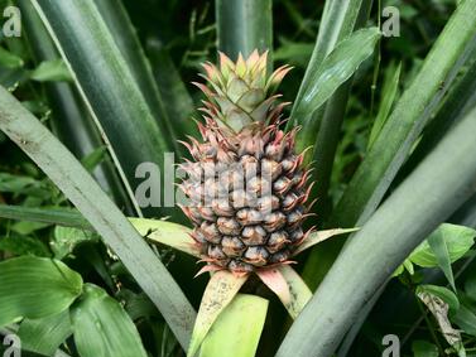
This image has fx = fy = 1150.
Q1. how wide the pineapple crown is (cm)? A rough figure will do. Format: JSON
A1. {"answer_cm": 7}

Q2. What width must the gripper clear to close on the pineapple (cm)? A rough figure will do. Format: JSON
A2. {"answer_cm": 9}

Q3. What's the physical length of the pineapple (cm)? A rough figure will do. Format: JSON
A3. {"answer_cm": 17}

